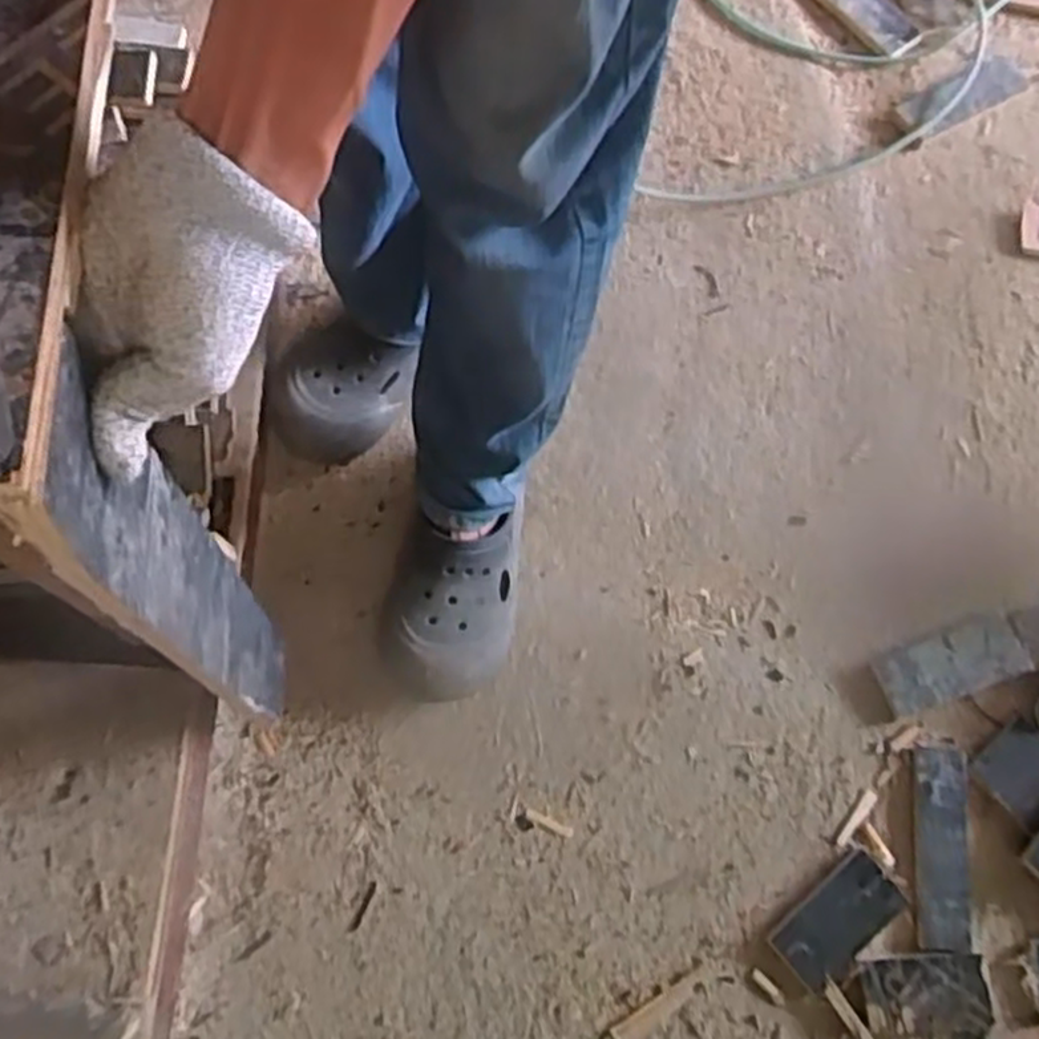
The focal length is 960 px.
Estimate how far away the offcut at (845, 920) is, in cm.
87.3
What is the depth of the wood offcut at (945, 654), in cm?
95.7
